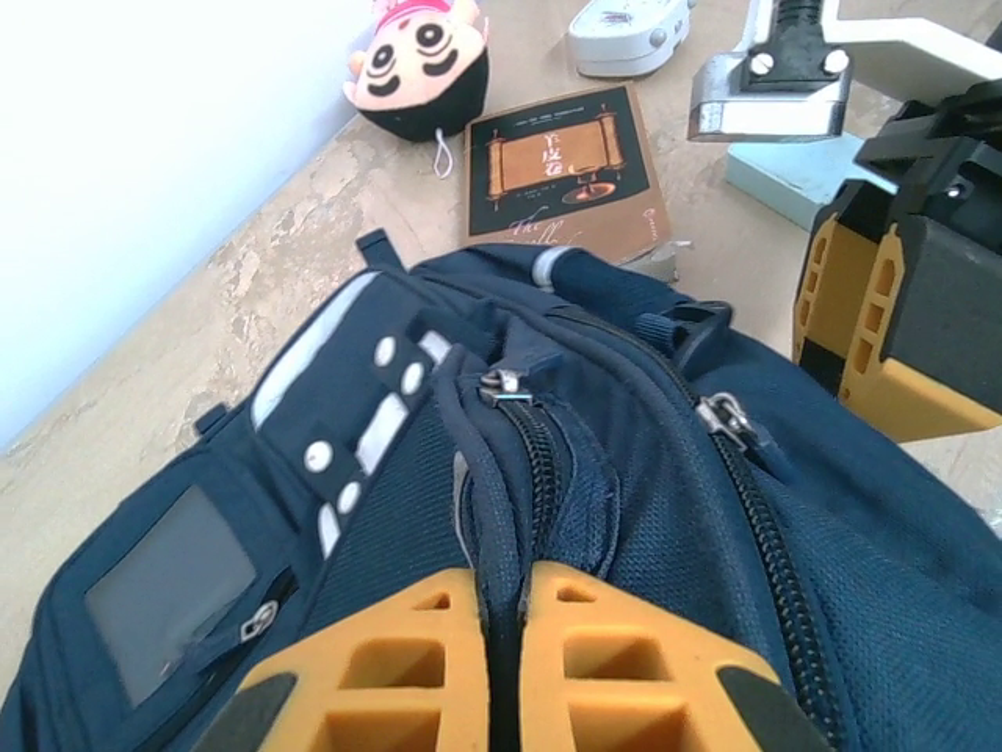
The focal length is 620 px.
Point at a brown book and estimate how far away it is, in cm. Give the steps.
Position in the image: (561, 173)
Opposite edges: (466, 207), (651, 166)
Size in pixels = √((651 - 466)² + (207 - 166)²) = 189 px
Physical size ≈ 14.2 cm
Distance = focal length × physical size / size in pixels = 620 × 14.2 / 189 = 46.6 cm
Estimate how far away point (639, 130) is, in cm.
46.8
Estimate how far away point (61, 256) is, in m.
0.481
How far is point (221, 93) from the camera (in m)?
0.536
